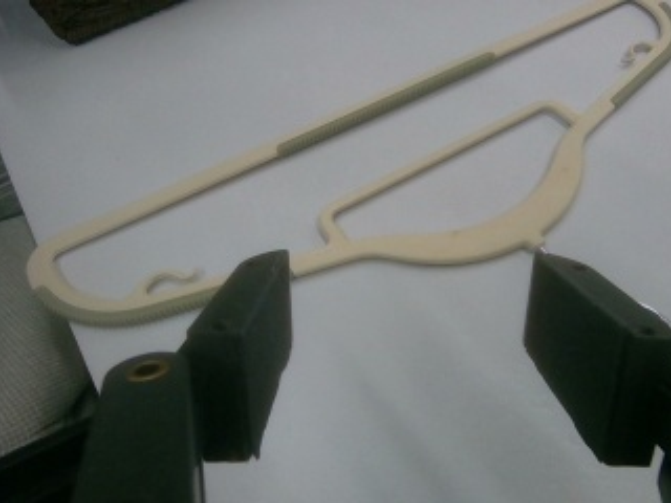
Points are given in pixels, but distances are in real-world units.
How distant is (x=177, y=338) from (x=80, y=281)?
0.204ft

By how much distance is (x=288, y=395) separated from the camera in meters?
0.179

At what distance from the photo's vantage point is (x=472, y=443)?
0.160 meters

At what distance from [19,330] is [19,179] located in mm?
86

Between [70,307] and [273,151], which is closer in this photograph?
[70,307]

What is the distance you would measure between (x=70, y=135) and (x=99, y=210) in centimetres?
7.5

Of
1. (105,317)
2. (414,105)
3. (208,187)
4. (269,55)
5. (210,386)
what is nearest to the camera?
(210,386)

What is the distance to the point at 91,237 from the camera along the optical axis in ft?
0.780

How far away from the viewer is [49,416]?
24.3 cm

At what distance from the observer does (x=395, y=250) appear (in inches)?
8.18

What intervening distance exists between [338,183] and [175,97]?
5.38 inches

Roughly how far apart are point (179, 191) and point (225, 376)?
194 millimetres

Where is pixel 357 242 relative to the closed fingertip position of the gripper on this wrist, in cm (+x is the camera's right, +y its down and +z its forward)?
(-0.6, -1.1, 10.2)

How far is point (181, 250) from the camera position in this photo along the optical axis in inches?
8.94

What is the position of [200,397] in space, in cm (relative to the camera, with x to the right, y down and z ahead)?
(-2.1, 2.3, 7.2)

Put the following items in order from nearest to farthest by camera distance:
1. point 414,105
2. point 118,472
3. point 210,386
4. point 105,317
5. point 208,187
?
point 118,472 → point 210,386 → point 105,317 → point 208,187 → point 414,105

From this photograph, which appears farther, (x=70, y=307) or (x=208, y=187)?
(x=208, y=187)

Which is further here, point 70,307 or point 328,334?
point 70,307

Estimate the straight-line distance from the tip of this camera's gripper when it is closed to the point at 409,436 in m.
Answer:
0.082

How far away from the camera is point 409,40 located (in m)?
0.307

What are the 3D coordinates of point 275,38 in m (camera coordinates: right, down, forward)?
(-0.042, -0.151, 0.326)

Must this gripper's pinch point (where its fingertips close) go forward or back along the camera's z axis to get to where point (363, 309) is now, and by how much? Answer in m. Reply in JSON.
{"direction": "forward", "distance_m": 0.085}

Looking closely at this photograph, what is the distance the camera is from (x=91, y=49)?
1.135ft

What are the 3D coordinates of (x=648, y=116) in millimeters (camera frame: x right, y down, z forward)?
(175, -76, 241)

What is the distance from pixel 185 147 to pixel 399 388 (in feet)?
0.609

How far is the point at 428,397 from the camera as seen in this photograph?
0.172 meters

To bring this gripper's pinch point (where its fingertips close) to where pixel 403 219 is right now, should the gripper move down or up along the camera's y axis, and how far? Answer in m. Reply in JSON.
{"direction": "up", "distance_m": 0.022}
